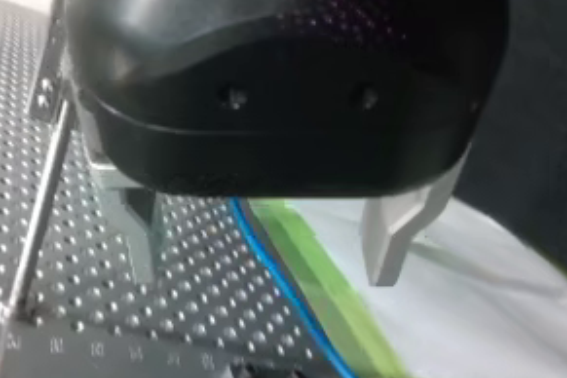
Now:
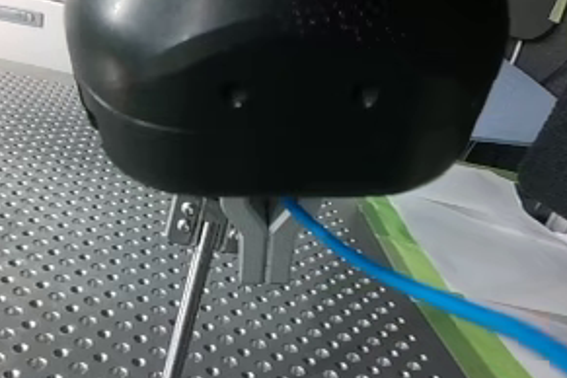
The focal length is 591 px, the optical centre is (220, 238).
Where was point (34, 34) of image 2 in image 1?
out of view
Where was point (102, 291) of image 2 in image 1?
out of view
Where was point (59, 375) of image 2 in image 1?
out of view
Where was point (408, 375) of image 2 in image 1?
[244, 271]
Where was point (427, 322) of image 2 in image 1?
[266, 233]
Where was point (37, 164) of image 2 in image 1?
out of view
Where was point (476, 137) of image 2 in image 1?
hidden
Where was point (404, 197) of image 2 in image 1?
hidden
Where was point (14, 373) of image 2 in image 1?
out of view
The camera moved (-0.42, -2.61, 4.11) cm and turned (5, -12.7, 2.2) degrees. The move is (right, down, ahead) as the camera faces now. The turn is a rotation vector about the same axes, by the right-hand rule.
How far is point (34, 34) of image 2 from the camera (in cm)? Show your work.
In image 1: out of view, so can't triangulate
Depth by eye ≈ 120.7 cm
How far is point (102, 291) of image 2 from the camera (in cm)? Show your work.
In image 1: out of view, so can't triangulate
Depth by eye ≈ 36.2 cm
